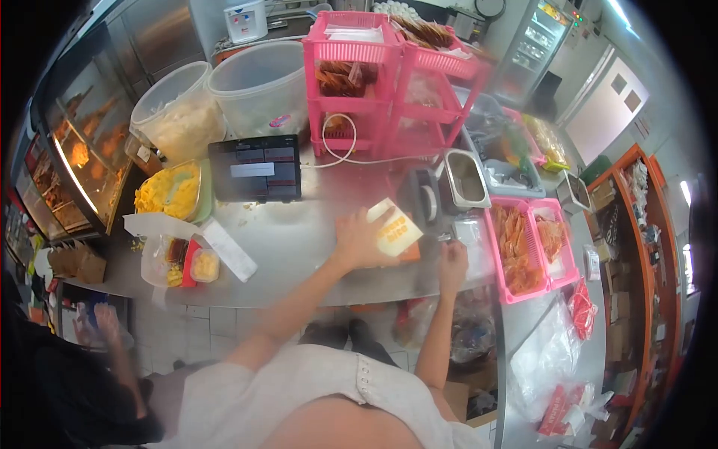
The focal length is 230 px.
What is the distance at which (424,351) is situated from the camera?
0.39m

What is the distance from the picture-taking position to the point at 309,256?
0.56 m

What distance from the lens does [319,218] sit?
0.58m

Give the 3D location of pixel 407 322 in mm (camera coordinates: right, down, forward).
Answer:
(185, 318, 749)

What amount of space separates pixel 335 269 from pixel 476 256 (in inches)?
14.80

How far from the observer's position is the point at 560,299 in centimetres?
49.4

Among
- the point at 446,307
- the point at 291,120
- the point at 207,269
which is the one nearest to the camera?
the point at 446,307

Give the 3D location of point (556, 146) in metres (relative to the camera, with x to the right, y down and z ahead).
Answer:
(0.888, -0.374, 0.665)

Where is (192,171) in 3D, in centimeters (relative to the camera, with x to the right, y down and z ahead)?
(-48.9, -18.2, 54.8)

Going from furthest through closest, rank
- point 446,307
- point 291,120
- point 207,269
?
point 291,120 → point 207,269 → point 446,307

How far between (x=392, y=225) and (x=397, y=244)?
0.04m

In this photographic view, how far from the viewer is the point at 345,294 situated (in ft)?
1.86

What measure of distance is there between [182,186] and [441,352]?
73.5cm

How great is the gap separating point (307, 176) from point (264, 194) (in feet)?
0.43

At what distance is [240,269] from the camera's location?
0.49 m

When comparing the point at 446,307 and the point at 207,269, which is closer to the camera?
the point at 446,307

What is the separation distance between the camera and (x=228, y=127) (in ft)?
2.11

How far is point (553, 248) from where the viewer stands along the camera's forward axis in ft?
1.79

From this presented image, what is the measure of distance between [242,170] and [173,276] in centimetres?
32.6

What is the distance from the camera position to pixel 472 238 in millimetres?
543

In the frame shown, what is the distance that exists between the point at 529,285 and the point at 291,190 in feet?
2.23

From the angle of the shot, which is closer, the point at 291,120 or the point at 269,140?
the point at 269,140
